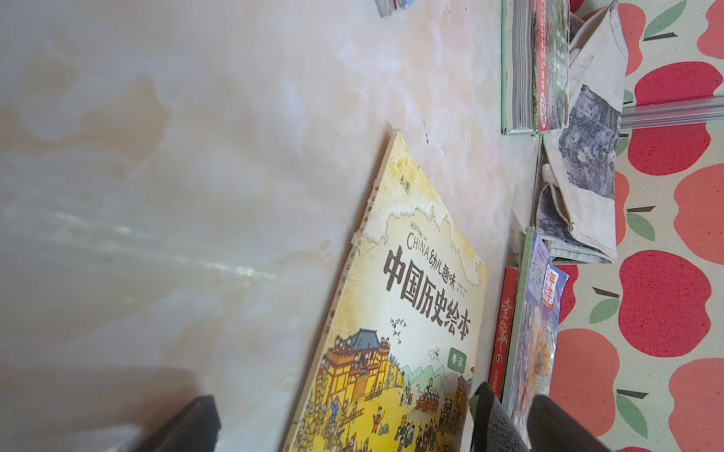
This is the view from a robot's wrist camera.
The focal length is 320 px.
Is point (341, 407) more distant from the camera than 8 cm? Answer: yes
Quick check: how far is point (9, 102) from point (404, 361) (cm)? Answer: roughly 18.1 cm
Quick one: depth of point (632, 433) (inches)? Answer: roughly 22.1 in
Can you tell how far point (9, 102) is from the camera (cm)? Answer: roughly 6.6 cm
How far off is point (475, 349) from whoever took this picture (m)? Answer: roughly 0.282 m
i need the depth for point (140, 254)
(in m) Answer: roughly 0.085 m
